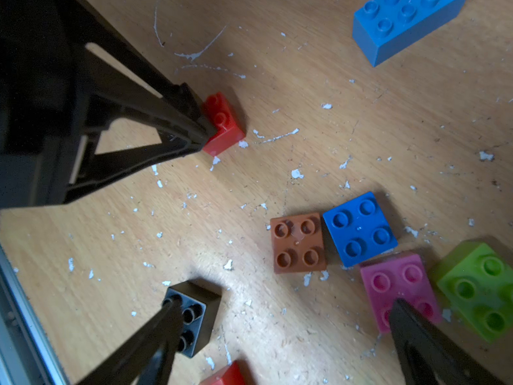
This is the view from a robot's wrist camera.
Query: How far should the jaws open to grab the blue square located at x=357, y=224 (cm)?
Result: Maybe 3.1 centimetres.
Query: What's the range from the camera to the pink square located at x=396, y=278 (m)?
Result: Close to 0.116 metres.
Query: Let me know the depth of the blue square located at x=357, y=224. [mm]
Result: It's about 125 millimetres away.
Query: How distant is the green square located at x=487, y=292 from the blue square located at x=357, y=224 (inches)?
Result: Around 2.6 inches, point to point.
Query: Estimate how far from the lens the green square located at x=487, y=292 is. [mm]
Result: It's 107 millimetres away.
